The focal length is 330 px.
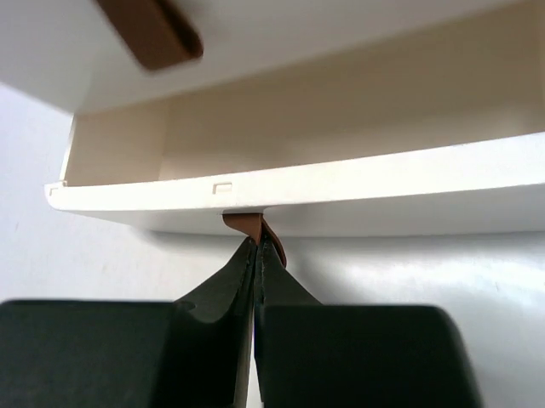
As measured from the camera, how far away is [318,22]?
115 mm

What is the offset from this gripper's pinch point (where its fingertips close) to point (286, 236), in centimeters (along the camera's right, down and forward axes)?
(1.4, -0.1, 3.8)

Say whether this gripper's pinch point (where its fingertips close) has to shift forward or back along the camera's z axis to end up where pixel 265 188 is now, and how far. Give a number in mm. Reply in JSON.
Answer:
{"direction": "back", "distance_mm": 27}

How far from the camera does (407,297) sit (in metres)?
0.155

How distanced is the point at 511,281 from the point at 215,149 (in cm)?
18.2

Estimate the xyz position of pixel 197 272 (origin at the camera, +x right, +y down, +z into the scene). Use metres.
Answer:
(-0.049, 0.042, 0.219)

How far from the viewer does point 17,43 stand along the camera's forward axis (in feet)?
0.458

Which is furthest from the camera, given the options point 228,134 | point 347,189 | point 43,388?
point 228,134

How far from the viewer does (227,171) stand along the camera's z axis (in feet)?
0.727

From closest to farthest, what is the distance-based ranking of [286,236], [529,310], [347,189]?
[347,189] < [529,310] < [286,236]

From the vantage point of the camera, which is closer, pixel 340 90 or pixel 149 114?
pixel 340 90

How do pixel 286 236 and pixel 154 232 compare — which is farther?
pixel 154 232

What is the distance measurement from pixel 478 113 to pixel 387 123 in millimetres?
41

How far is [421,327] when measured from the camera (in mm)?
33

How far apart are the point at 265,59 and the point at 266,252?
7.9 cm

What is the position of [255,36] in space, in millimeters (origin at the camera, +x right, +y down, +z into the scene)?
(-7, -65, 124)

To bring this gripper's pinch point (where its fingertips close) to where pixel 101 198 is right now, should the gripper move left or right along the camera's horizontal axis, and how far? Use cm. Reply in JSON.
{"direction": "left", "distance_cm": 8.0}

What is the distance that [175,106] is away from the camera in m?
0.259

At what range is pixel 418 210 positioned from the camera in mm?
116

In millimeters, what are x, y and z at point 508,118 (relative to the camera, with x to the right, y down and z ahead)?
(106, -41, 148)

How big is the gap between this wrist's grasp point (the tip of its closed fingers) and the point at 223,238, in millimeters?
70

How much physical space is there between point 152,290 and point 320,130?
16.0cm

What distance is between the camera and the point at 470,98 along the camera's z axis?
6.20 inches

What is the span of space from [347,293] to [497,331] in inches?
2.54

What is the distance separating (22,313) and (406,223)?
5.11 inches

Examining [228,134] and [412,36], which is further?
[228,134]

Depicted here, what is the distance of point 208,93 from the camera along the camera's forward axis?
0.807 feet
